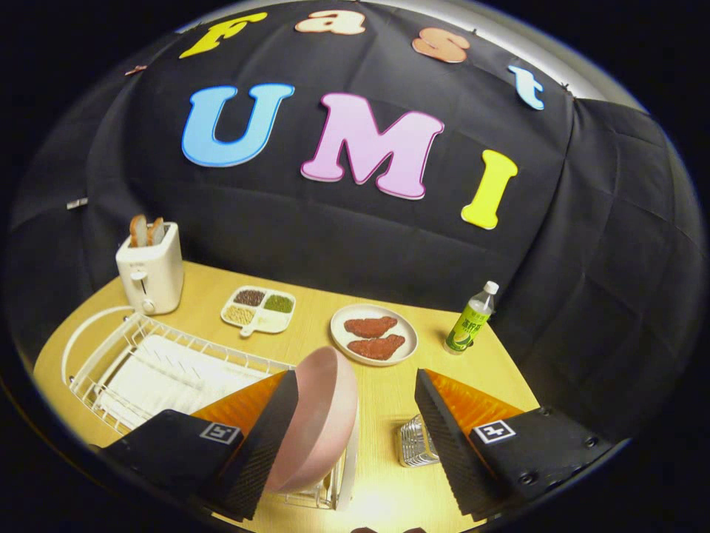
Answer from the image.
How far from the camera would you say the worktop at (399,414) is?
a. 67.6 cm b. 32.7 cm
b
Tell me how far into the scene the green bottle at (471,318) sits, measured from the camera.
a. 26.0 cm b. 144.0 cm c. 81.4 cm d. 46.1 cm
d
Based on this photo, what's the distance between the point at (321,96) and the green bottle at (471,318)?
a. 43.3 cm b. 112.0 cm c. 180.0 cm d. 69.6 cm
d
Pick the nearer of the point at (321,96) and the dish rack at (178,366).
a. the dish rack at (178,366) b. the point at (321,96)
a
